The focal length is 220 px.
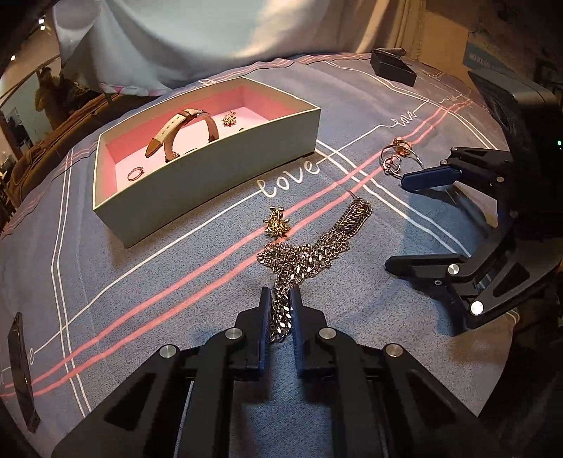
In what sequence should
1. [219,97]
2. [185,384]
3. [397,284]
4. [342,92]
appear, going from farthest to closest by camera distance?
[342,92], [219,97], [397,284], [185,384]

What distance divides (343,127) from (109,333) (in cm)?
31.5

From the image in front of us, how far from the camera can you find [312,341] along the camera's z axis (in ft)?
0.253

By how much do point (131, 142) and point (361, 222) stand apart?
0.893 feet

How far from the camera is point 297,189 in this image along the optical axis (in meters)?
0.175

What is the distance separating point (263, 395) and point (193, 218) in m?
0.133

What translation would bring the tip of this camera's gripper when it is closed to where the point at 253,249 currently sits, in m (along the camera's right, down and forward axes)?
(-0.018, -0.027, 0.013)

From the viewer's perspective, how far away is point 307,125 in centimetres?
17.6

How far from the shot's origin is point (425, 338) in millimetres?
102

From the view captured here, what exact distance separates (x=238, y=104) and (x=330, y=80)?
200 millimetres

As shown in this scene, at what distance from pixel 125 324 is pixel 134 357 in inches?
0.96

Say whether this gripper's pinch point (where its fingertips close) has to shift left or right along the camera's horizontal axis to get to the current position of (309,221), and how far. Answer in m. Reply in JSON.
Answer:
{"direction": "right", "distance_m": 0.020}

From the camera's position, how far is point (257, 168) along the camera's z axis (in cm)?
17.8

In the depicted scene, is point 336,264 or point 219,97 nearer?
point 336,264

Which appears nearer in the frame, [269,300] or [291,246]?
[269,300]

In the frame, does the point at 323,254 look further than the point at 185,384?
Yes

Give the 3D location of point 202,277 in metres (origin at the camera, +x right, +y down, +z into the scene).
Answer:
(-0.052, 0.026, 0.132)

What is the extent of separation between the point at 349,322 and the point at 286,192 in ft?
0.361

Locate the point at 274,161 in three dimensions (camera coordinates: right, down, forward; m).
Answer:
(-0.006, -0.067, 0.184)

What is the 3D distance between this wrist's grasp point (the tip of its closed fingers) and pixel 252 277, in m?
0.020

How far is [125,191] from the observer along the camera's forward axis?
0.111 m

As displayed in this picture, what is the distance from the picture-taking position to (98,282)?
127 mm

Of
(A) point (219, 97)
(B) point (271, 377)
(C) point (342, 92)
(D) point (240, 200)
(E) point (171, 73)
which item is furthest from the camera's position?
(E) point (171, 73)

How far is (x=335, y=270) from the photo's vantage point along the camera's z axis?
135 mm

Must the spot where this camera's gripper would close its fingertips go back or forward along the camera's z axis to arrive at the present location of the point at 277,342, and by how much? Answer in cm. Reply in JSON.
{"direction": "back", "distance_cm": 2.1}

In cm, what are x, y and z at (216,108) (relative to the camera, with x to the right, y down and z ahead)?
(-8.8, -17.5, 24.7)

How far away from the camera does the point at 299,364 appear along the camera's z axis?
2.62 inches
